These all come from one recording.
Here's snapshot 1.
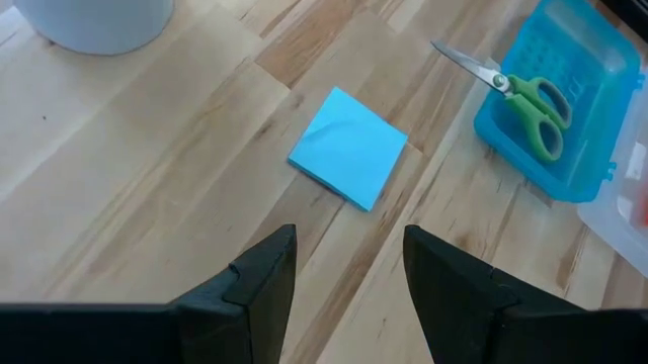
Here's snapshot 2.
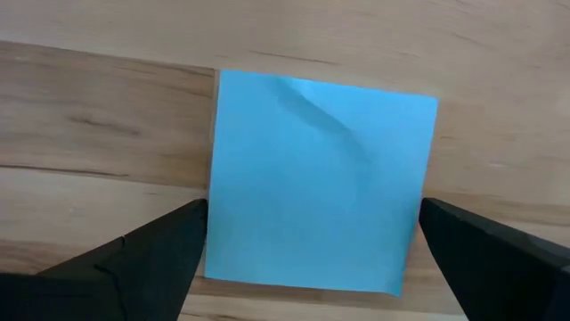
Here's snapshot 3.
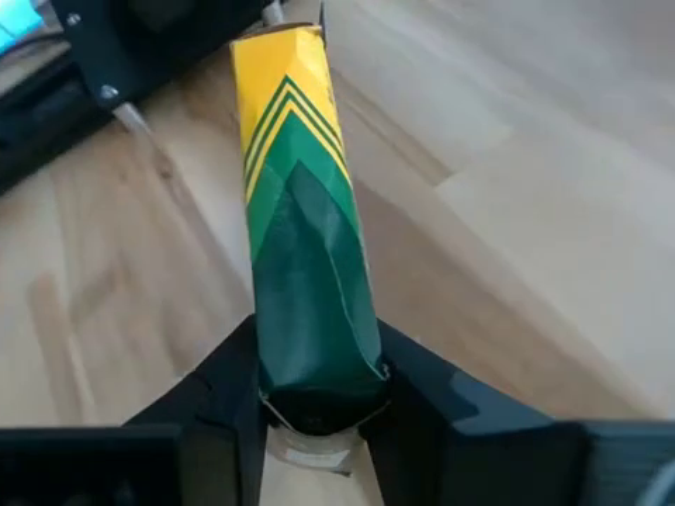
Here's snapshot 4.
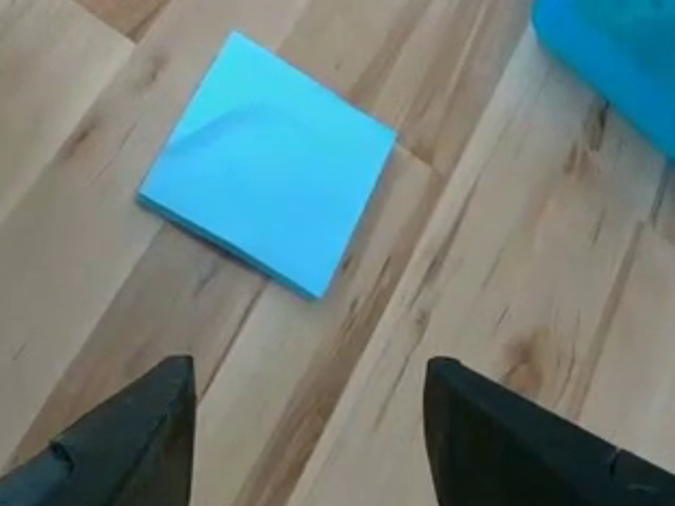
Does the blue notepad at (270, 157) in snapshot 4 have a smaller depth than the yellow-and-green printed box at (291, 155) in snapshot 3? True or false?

False.

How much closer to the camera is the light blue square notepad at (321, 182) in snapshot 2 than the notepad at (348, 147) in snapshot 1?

16.3 cm.

